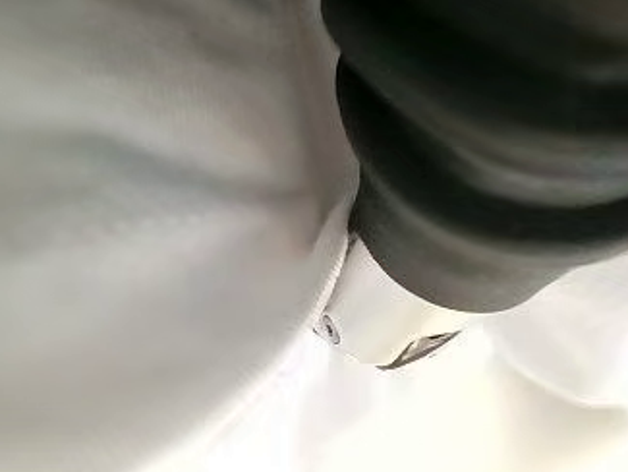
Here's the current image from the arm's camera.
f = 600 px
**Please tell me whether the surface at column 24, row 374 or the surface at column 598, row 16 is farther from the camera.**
the surface at column 24, row 374

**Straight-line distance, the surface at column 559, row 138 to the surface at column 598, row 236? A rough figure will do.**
2 cm

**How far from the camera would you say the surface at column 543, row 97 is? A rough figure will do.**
6 cm

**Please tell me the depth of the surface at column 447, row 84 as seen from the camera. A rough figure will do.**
6 cm

